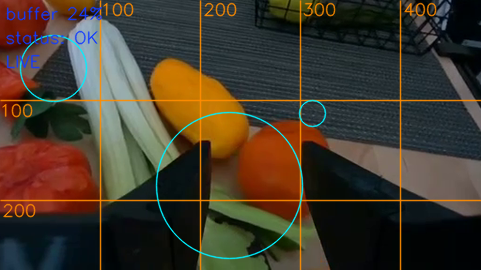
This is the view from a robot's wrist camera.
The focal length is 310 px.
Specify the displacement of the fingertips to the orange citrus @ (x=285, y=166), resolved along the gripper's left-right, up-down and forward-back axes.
0.025 meters to the right, 0.054 meters down and 0.081 meters forward in the hand's frame.
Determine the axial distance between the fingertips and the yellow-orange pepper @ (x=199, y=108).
0.140 meters along the approach axis.
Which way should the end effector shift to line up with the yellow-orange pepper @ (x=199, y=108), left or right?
My answer: left.
